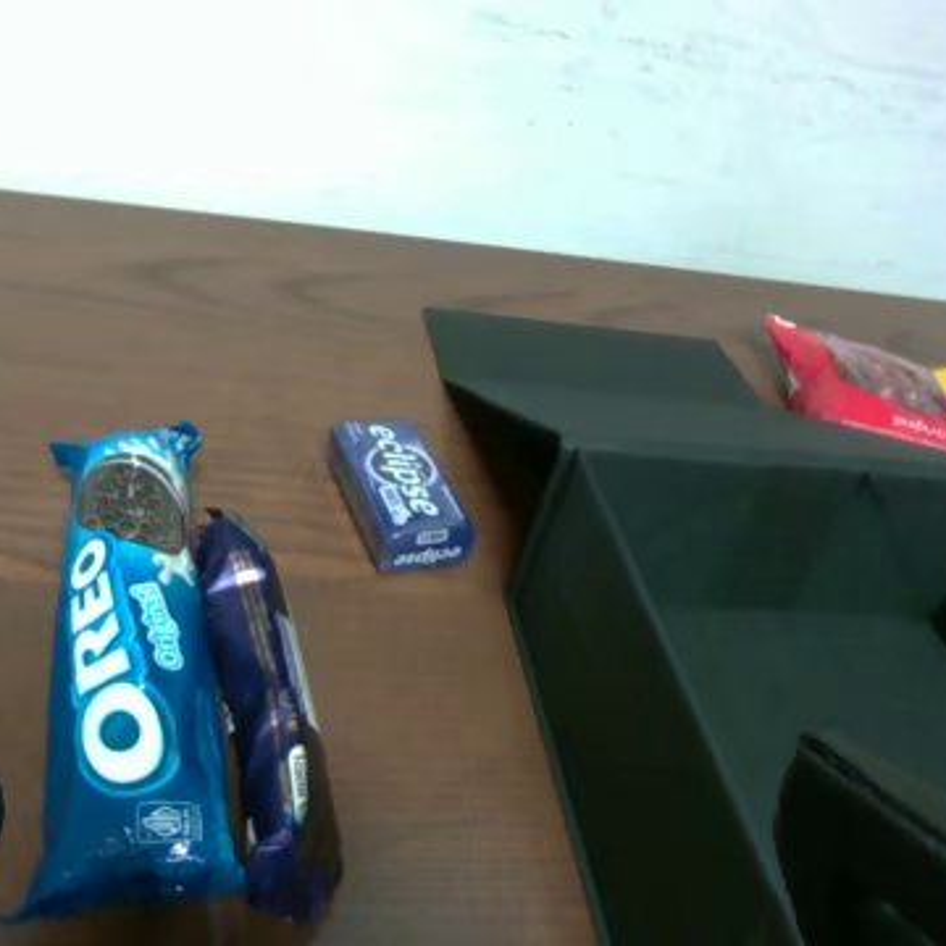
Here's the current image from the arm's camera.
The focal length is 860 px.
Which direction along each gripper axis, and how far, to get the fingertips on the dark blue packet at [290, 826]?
2.4 cm left / 10.9 cm down / 8.9 cm forward

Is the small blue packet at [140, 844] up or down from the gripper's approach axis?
Down

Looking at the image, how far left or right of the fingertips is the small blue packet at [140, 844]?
5.9 cm left

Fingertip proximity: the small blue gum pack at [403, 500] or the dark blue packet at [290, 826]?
The dark blue packet

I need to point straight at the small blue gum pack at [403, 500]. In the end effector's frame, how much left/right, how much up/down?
0.8 cm right / 8.9 cm down

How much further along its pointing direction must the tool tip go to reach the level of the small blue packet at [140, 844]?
7.7 cm

